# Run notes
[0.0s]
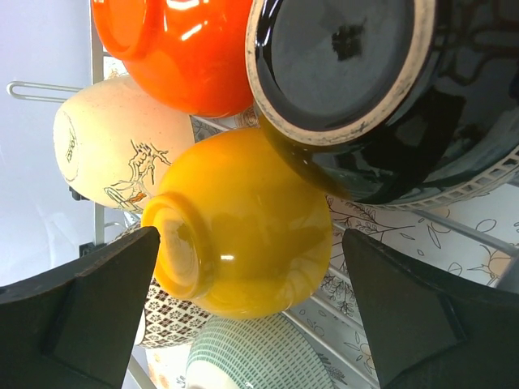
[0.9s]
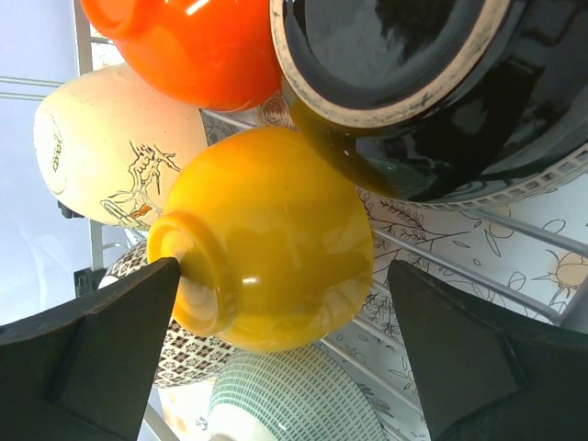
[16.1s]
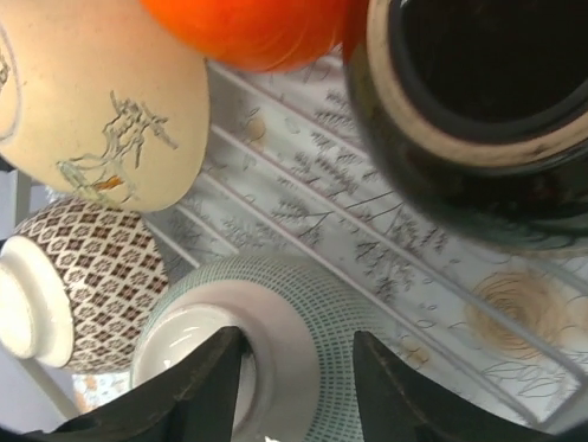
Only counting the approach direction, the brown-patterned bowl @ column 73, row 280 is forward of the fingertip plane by 0.066 m.
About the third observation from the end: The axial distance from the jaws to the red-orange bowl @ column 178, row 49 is 0.058 m.
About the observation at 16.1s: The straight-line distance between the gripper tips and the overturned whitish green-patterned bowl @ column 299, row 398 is 0.018 m.
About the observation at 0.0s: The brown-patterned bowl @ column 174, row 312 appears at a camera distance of 0.224 m.
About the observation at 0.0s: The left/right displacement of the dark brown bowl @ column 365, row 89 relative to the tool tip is 0.028 m right.
